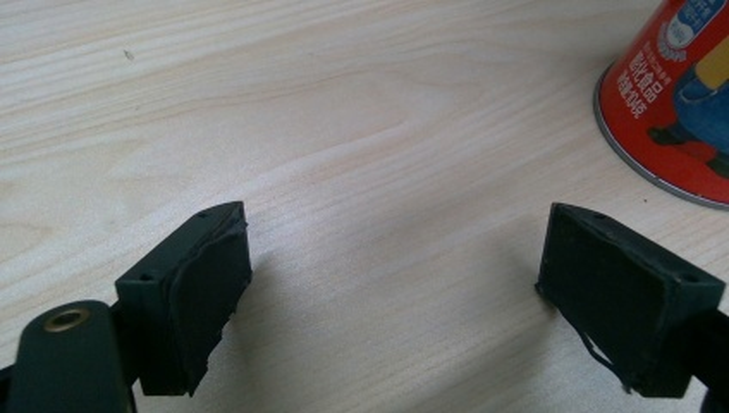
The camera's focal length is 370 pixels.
[request] Estimate, in the real 3D scene, the distance from the point at column 43, row 222 to the point at column 50, row 152. Roughly is fine. Write numbers in words.
[reply] three centimetres
[request] Which would the camera see as farther away: the can at pixel column 679, row 95 or the point at column 561, row 140?
[reply] the point at column 561, row 140
